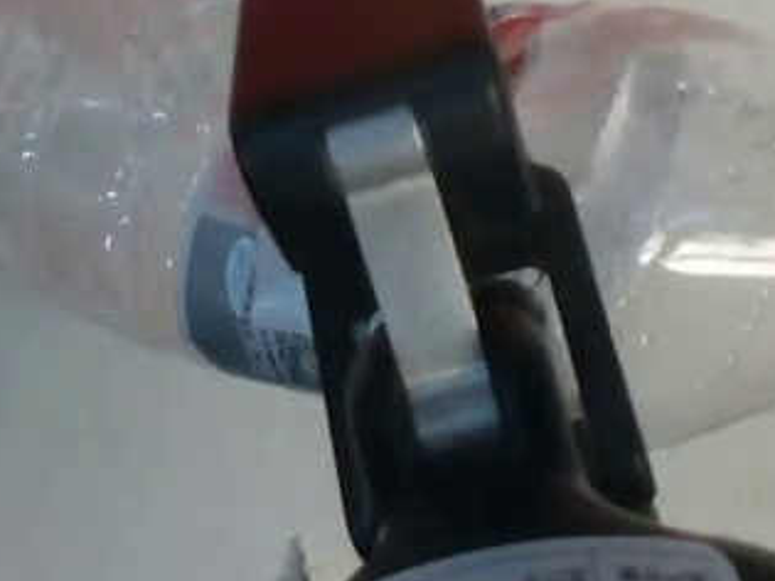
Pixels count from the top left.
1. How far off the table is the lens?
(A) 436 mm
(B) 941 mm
A
